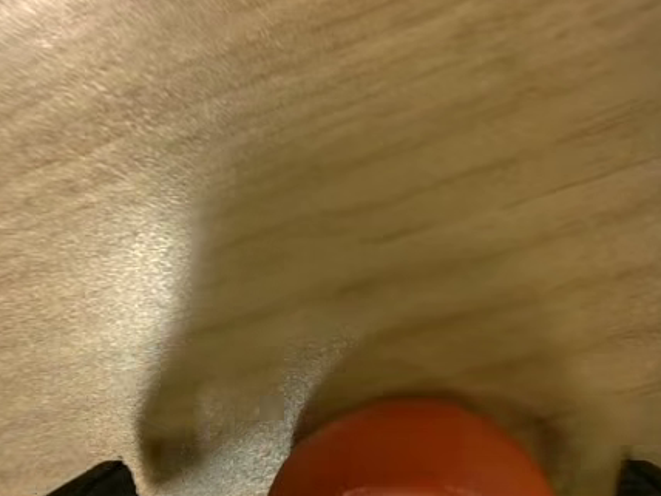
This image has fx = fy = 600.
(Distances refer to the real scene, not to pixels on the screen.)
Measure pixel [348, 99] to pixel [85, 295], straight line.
I get 4.9 cm.
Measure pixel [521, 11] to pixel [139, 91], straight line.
I get 5.0 cm.
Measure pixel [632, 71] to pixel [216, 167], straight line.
I get 5.5 cm.
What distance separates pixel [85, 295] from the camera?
I'd say 9.3 cm.
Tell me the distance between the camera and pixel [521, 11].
Depth: 7.2 cm.
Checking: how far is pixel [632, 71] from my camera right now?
Somewhere near 7.2 cm.
